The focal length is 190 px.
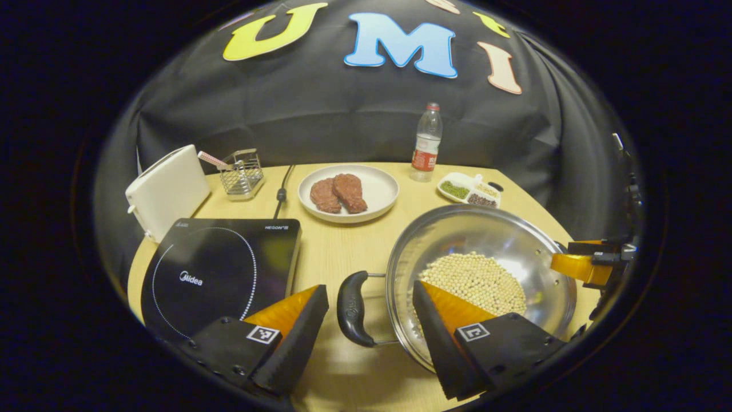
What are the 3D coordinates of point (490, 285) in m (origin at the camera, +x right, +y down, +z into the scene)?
(0.179, 0.124, 0.196)

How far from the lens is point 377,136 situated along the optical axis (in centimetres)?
51.0

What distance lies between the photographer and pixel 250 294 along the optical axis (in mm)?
145

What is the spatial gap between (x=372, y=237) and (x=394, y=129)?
39.1 cm

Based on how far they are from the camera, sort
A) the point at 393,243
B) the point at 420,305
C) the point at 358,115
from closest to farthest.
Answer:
the point at 420,305 → the point at 393,243 → the point at 358,115

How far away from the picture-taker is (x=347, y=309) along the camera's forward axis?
0.121 metres

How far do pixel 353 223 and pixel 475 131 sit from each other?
0.551m

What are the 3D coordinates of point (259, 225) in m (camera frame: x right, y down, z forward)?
(-0.154, 0.027, 0.234)

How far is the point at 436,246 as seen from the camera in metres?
0.239

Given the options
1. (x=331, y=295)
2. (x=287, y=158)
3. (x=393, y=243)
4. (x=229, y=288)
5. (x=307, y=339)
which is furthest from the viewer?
(x=287, y=158)

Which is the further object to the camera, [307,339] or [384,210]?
[384,210]

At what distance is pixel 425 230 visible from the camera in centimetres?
22.2

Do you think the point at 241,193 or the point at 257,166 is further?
the point at 257,166

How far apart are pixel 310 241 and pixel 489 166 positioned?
708 mm

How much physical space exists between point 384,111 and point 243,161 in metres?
0.403

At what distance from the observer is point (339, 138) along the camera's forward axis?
19.77 inches

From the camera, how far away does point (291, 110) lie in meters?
0.414

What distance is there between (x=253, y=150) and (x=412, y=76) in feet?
1.619

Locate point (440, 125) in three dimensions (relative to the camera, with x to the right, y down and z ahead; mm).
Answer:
(179, -229, 371)

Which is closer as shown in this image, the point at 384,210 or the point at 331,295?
the point at 331,295

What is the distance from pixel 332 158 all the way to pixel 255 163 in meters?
0.237

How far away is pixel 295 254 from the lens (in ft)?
0.687

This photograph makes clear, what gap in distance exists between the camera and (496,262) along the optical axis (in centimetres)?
23.0
